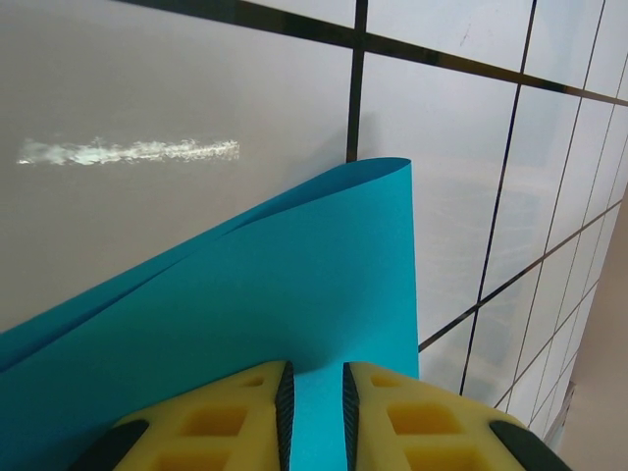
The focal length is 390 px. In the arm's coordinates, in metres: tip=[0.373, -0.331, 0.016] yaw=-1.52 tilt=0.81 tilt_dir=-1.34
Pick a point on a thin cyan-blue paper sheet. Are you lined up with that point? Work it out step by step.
Thin cyan-blue paper sheet: at (301, 280)
Going straight down, the gripper lands at: (312, 375)
Offset right in the picture: about -0.003 m
Offset up in the picture: about 0.027 m
Picture right, in the arm's axes = (cos(yaw), sin(yaw)) = (cos(-1.52), sin(-1.52)) = (0.051, -0.999)
Picture up, in the arm's axes = (-sin(yaw), cos(yaw)) = (0.999, 0.051)
Move = offset right * picture right + offset up * picture up = -0.003 * (0.051, -0.999) + 0.027 * (0.999, 0.051) = (0.027, 0.004) m
Target = tip + move = (0.373, -0.331) + (0.027, 0.004) = (0.400, -0.327) m
Length of the move = sqrt(0.027^2 + 0.004^2) = 0.027 m
Lined up (within 0.02 m)? 0.027 >= 0.02, so no
